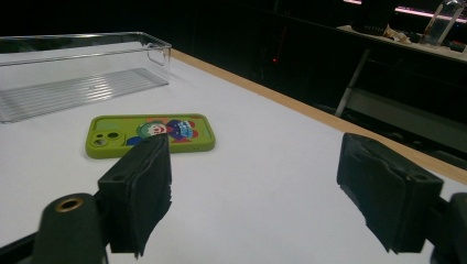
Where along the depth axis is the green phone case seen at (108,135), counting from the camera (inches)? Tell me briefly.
11.2 inches, roughly.
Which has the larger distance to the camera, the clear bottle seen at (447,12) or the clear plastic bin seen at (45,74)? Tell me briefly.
That's the clear bottle.
